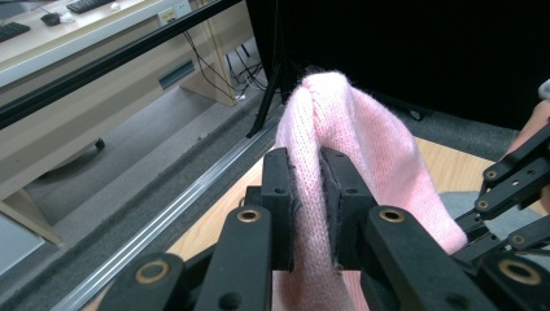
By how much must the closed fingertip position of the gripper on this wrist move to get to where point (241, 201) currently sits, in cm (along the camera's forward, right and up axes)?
(42.9, -7.4, -8.1)

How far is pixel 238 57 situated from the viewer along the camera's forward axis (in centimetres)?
215.2

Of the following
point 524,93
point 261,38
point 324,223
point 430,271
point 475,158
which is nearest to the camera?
point 430,271

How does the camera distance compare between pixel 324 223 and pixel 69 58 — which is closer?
pixel 324 223

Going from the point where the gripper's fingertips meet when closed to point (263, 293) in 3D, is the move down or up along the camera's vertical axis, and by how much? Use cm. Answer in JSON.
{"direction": "down", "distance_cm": 1.6}

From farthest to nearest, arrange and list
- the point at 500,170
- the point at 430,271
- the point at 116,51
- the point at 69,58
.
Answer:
the point at 69,58
the point at 116,51
the point at 500,170
the point at 430,271

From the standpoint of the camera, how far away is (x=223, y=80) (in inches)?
67.23

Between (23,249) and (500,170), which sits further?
(23,249)

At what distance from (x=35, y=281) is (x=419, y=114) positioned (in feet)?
6.34

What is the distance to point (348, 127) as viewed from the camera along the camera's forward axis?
0.10 m

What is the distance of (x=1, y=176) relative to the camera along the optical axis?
103.4 centimetres

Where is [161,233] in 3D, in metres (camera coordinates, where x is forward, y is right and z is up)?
(1.239, -0.503, -0.346)

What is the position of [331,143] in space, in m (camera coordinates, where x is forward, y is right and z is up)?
(0.105, 0.021, 0.005)

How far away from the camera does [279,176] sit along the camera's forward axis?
8.7 cm

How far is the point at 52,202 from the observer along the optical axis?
1.45 m

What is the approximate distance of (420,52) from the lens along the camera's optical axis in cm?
125.5

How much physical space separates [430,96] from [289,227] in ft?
5.04

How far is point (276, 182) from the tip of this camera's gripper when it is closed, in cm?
3.1

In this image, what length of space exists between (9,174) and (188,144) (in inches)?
29.96

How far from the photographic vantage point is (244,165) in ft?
4.75

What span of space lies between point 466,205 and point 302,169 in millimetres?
501

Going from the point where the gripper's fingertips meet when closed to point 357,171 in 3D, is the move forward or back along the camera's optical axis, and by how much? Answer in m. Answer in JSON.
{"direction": "back", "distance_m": 0.025}

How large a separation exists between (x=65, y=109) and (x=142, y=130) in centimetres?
65.0

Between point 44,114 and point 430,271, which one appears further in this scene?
point 44,114

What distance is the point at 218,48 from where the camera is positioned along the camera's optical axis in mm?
1581

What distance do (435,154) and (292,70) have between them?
1151 mm

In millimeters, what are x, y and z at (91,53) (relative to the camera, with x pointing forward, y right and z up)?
(1081, -713, 395)
